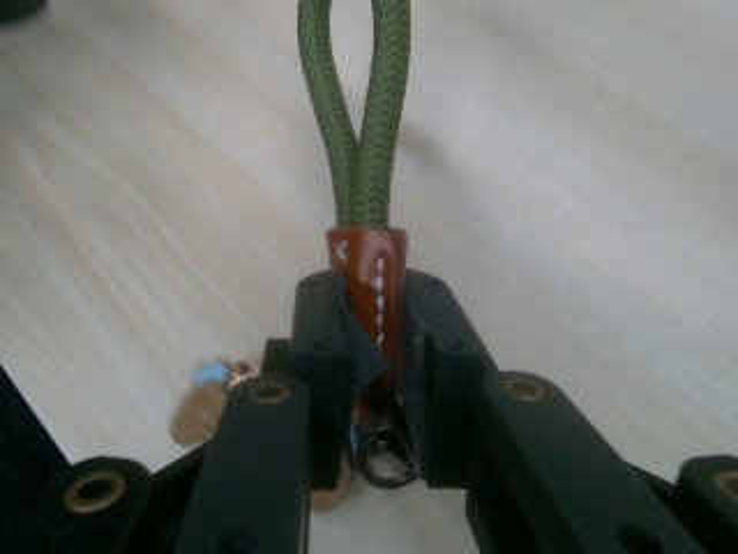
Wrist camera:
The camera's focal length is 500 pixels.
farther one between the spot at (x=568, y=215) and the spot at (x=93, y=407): The spot at (x=93, y=407)
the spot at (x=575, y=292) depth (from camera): 13 centimeters
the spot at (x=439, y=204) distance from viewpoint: 14 centimeters
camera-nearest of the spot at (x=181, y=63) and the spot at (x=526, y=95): The spot at (x=526, y=95)
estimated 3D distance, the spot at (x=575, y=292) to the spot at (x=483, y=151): 4 centimeters
